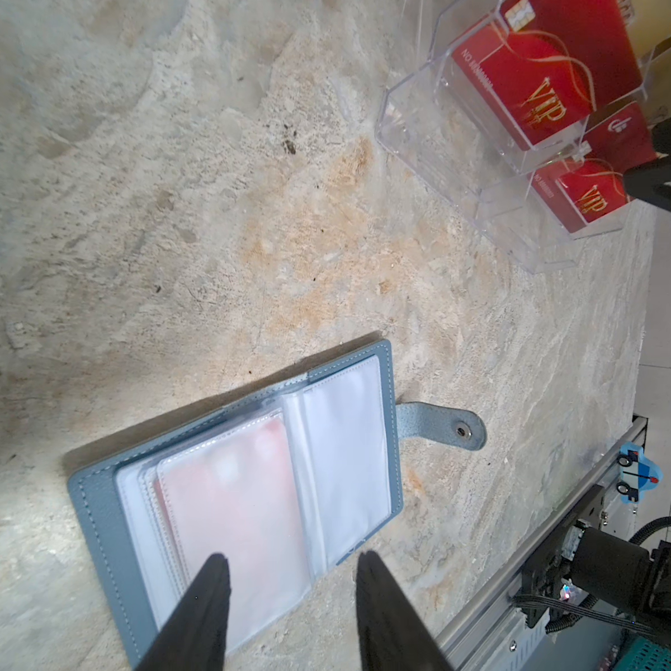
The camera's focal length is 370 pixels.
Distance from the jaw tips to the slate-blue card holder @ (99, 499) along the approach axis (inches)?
1.3 inches.
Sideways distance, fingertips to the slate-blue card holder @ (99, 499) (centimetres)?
Left by 6.4 centimetres.
